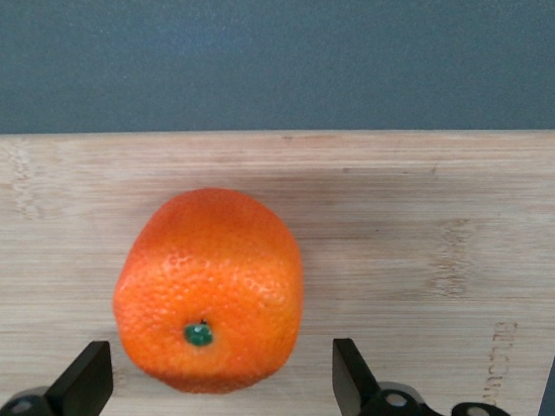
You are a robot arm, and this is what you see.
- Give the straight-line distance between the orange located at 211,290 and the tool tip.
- Roughly 66 mm.
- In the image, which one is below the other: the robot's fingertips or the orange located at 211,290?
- The robot's fingertips.
